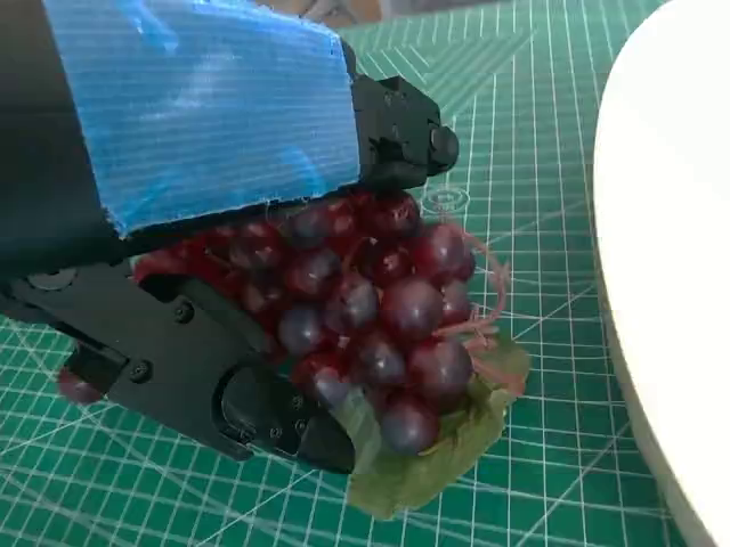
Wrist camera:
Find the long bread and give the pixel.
not found

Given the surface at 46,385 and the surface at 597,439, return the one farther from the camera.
the surface at 46,385

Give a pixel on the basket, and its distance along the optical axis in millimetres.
no basket in view

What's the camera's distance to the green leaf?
120 mm

